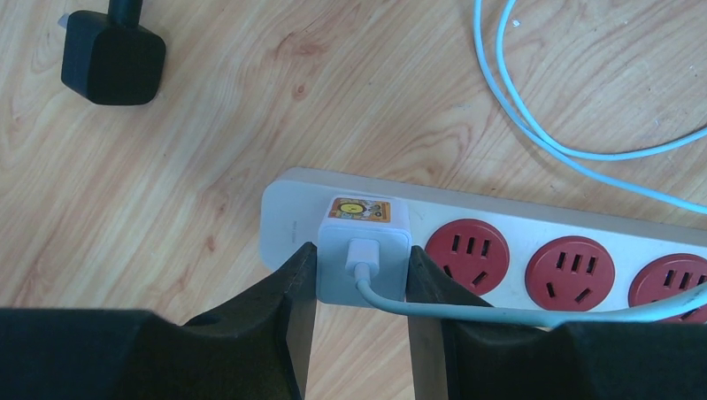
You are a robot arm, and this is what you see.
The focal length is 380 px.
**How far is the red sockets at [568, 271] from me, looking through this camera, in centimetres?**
15.9

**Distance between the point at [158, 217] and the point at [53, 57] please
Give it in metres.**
0.093

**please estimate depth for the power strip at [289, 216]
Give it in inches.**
6.7

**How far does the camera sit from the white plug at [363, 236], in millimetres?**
131

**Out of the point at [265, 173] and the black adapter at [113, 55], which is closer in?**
black adapter at [113, 55]

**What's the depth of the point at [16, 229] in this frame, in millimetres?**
225

